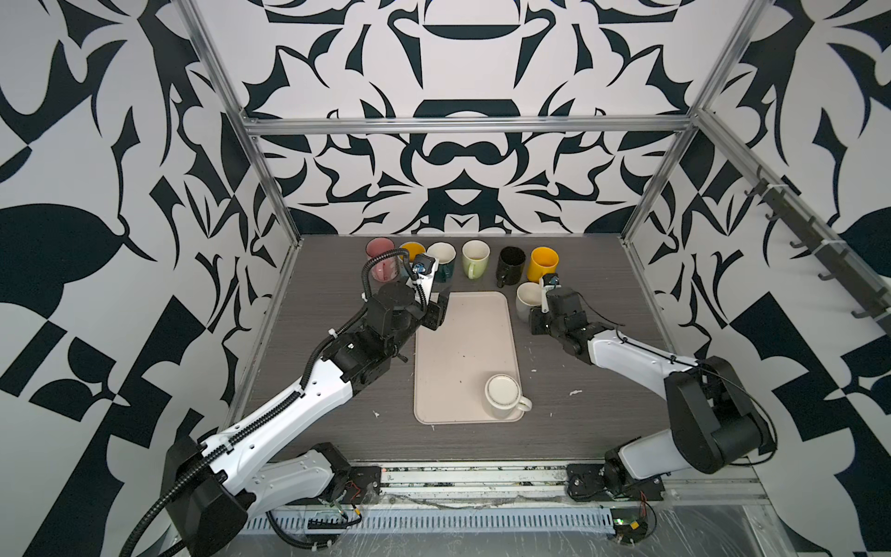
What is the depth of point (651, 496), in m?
0.734
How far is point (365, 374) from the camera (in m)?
0.516
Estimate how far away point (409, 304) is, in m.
0.531
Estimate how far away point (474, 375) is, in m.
0.912
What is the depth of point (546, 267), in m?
1.034
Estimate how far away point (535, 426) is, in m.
0.835
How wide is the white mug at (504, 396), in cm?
9.3
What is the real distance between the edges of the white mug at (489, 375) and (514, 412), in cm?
9.5
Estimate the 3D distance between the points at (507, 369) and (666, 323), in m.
0.543
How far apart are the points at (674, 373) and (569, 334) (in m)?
0.229
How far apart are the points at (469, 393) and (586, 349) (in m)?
0.339
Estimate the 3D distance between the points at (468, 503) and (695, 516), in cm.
46.3
